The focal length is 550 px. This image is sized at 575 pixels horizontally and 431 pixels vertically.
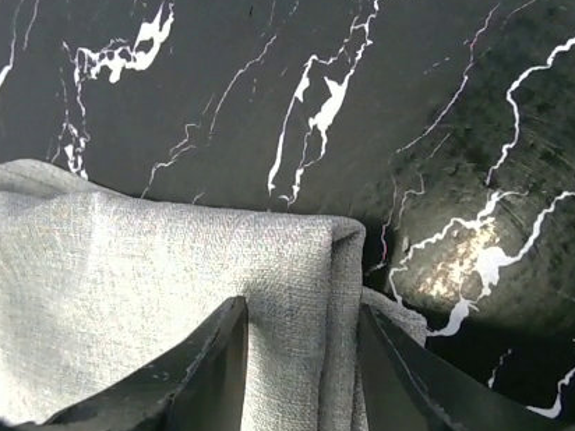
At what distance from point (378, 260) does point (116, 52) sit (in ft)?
0.481

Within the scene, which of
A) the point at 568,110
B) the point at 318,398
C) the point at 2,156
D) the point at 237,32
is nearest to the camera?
the point at 568,110

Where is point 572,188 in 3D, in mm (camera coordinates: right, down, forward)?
(65, -6, 122)

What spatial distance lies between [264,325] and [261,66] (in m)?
0.085

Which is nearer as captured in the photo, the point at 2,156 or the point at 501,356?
the point at 501,356

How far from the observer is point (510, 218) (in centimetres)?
13.0

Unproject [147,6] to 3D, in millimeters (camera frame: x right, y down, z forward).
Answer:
(-54, -81, 218)

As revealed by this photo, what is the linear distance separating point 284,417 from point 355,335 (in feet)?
0.096

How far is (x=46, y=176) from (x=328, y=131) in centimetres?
14.7

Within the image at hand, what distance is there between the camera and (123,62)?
22.6 cm

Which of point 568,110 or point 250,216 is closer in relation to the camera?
point 568,110

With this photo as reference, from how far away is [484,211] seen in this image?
0.439ft

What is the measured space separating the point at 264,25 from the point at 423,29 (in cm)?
5.7

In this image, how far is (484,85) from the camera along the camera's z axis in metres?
0.135

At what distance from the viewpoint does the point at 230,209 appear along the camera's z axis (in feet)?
0.566

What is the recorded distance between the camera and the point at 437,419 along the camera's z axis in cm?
7.0

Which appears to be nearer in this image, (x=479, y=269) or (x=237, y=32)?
(x=479, y=269)

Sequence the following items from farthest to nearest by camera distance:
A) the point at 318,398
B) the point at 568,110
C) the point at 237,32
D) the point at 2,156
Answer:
the point at 2,156, the point at 237,32, the point at 318,398, the point at 568,110

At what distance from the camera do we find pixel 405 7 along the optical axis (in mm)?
149

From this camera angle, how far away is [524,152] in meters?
0.128

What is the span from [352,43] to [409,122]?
1.21 inches

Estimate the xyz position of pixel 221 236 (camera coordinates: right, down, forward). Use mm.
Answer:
(-19, 6, 160)

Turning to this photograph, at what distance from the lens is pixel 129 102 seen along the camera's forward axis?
223 mm
